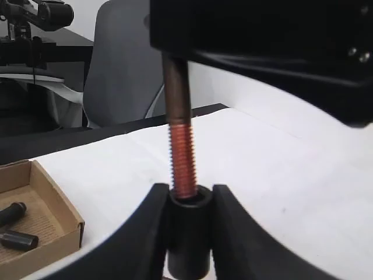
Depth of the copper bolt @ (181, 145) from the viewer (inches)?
3.9in.

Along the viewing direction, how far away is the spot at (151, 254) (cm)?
7.0cm.

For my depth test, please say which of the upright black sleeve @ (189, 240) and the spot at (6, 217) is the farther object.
The spot at (6, 217) is the more distant one.

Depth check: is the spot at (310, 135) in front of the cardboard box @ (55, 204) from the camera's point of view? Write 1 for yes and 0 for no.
0

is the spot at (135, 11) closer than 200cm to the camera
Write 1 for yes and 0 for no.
1

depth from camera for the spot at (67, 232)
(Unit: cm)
It's about 35.1cm away.

